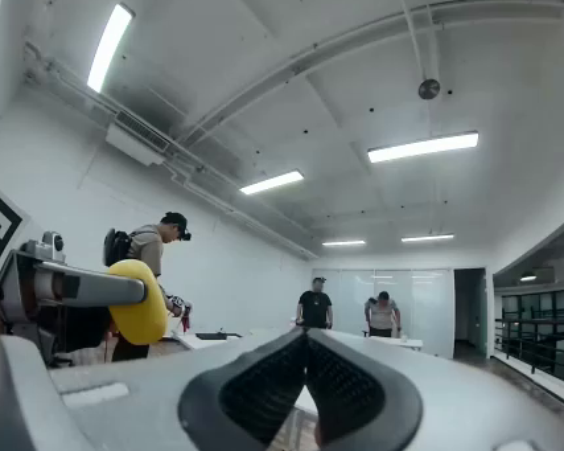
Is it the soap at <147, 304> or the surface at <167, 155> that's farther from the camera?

surface at <167, 155>

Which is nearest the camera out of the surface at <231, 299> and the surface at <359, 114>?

surface at <359, 114>

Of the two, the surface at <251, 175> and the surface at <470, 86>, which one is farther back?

surface at <251, 175>

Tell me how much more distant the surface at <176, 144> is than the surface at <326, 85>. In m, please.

0.56

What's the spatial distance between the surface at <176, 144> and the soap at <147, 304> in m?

3.11

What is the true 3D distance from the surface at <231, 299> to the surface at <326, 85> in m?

4.29

